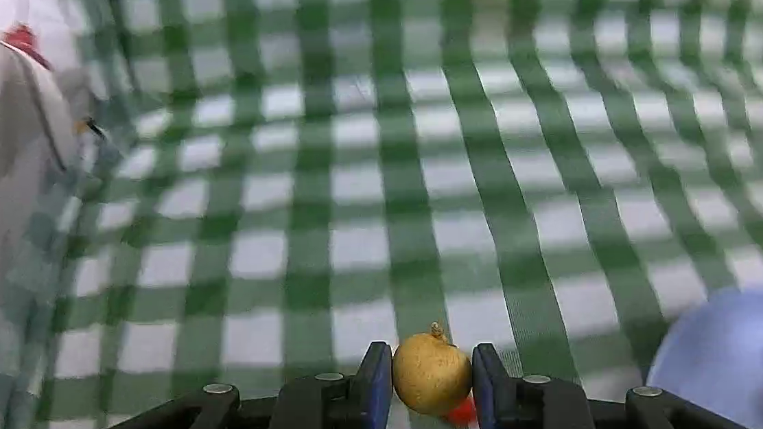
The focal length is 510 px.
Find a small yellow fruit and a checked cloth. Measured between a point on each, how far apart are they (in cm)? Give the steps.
Small yellow fruit: pixel (431, 373), depth ~ 13.6 cm
Checked cloth: pixel (530, 63), depth ~ 44.2 cm
Difference in the image plane ~ 21.1 cm
Depth difference = 44.2 - 13.6 = 30.6 cm
Straight-line distance = sqrt(difference in the image plane**2 + depth difference**2) = sqrt(21.1**2 + 30.6**2) = 37.2 cm
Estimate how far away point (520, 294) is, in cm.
28.2
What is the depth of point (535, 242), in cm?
30.3
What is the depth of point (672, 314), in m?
0.269
